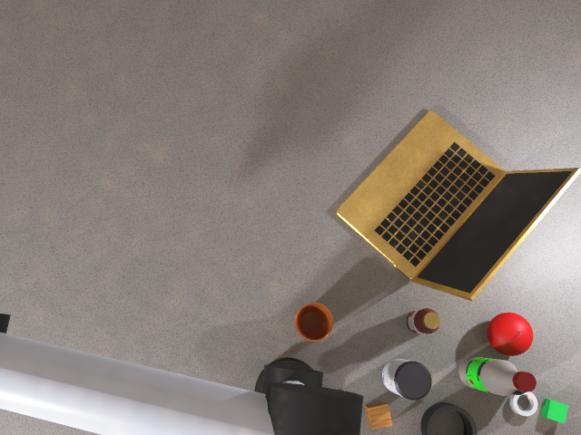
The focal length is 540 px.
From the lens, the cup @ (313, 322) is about 107.7 cm away.
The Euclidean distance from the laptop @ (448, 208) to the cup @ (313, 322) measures 36.5 cm.
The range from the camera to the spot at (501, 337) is 101.8 cm.
